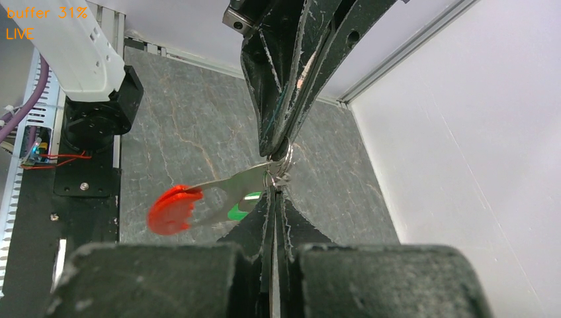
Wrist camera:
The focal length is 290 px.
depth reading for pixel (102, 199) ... 41.9 cm
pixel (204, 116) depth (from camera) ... 60.4 cm
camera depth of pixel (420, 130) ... 81.7 cm
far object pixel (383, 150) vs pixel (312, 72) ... pixel (383, 150)
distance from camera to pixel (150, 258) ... 3.3 cm
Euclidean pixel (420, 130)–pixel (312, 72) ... 76.8 cm
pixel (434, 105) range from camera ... 79.2 cm
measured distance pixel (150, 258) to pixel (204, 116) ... 59.8 cm
